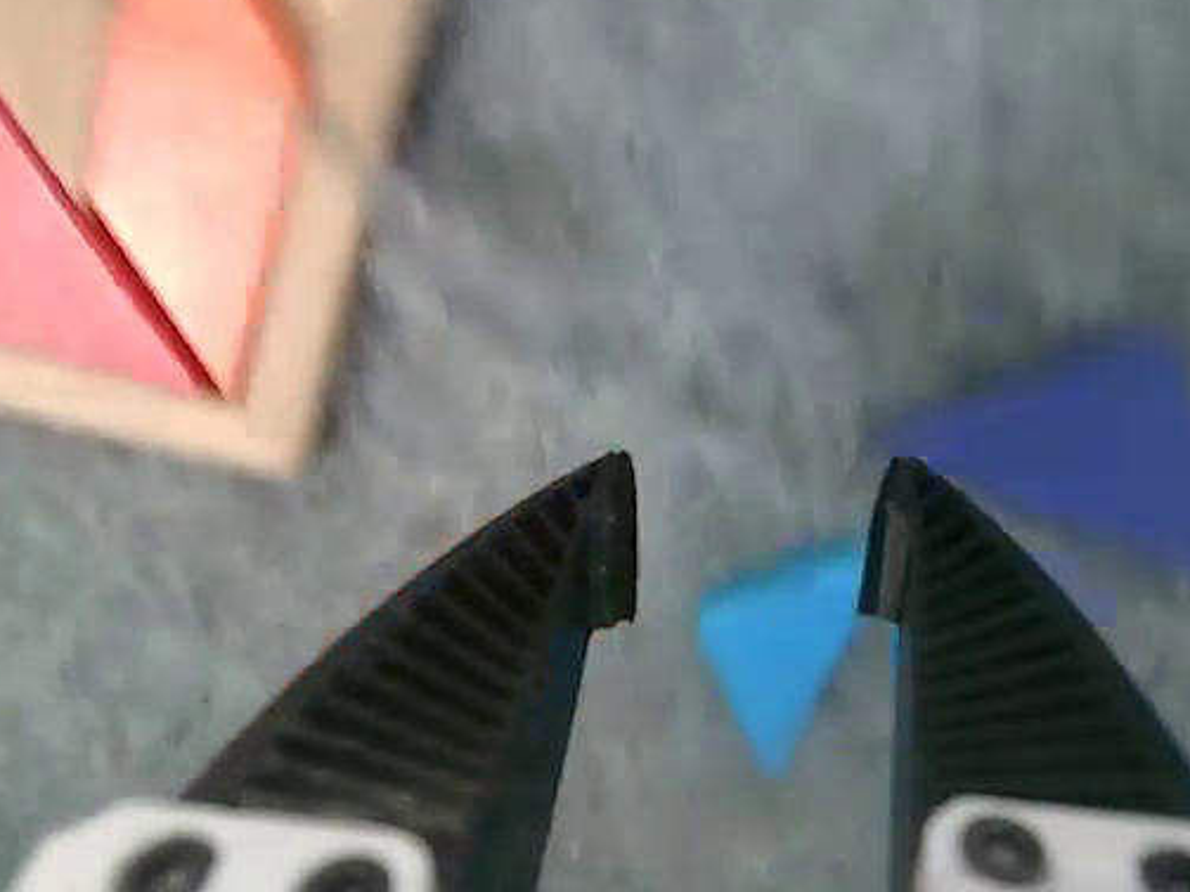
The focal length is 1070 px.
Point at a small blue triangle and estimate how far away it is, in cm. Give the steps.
Position in the image: (1091, 443)
Edges: (1064, 527), (1132, 335)
Span in pixels = sqrt((1132 - 1064)^2 + (527 - 335)^2) = 204 px
Physical span ≈ 3.1 cm
Depth = focal length * physical span / span in pixels = 1070 * 3.1 / 204 = 16.3 cm
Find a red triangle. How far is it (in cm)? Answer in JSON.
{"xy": [41, 282], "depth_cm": 15.0}
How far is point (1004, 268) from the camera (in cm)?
16.6
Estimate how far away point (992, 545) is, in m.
0.11
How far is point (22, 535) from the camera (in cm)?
17.2
